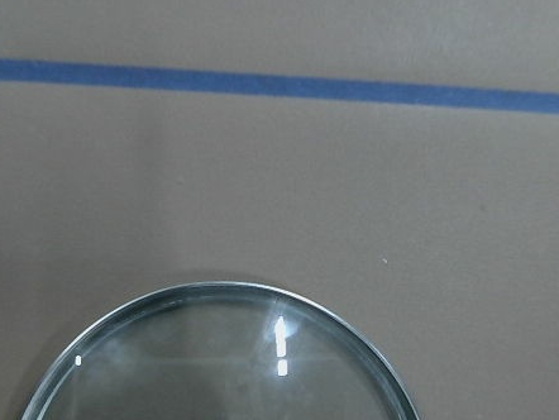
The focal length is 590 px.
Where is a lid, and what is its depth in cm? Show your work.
Location: (195, 371)
Edges: (30, 402), (410, 402)
Apparent size = 410 - 30 = 380 px
True size ≈ 15.7 cm
Distance = focal length * true size / apparent size = 590 * 15.7 / 380 = 24.4 cm
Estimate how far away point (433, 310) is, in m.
0.260
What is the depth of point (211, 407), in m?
0.241
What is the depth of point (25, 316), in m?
0.245
